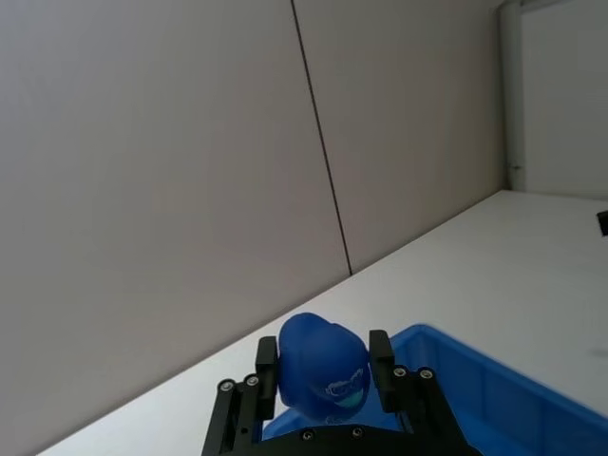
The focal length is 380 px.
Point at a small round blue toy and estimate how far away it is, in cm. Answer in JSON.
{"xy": [324, 370], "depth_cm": 15.5}
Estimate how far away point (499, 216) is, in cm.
67.4
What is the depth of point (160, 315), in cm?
45.1
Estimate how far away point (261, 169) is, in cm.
49.1
